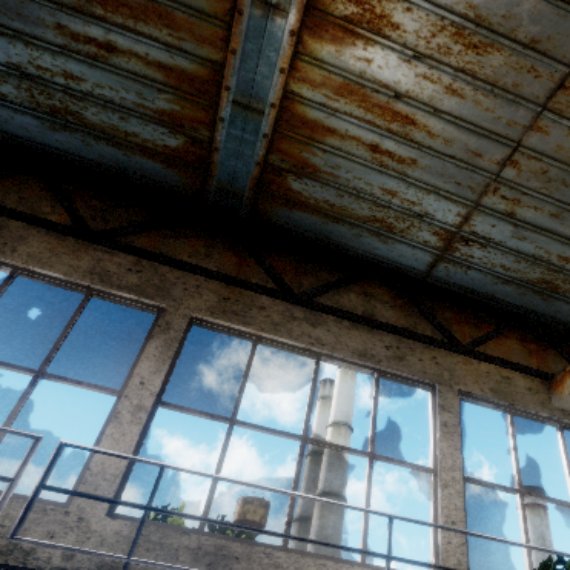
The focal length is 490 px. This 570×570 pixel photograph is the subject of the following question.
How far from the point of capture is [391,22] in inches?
220

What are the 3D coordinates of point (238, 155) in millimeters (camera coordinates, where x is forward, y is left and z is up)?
(7513, 635, 1945)

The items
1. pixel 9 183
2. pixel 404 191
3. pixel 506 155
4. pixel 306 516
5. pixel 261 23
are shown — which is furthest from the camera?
pixel 306 516

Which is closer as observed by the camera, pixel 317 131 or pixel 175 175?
pixel 317 131

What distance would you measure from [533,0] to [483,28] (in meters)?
0.59

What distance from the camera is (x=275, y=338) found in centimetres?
717

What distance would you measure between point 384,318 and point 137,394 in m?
3.76

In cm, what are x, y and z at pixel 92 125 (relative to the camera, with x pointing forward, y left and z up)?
(762, 271, 234)

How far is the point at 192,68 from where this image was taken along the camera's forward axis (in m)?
6.62

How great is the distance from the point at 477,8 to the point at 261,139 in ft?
10.9

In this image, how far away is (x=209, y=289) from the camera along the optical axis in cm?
737

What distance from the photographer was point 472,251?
777cm

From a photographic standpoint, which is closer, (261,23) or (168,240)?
(261,23)

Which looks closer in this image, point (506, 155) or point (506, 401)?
point (506, 155)

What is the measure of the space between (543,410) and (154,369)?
19.2ft

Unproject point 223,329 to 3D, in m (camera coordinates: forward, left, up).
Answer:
(7.13, 0.80, -0.61)

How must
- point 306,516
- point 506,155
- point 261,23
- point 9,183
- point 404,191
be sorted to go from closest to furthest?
1. point 261,23
2. point 506,155
3. point 404,191
4. point 9,183
5. point 306,516

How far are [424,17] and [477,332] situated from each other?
16.5 feet

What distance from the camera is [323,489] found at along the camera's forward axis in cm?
4054

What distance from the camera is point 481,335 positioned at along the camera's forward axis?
7.98 metres

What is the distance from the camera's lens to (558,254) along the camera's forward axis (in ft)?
24.3

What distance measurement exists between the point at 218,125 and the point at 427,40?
10.2 ft

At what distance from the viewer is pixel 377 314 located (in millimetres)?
7821
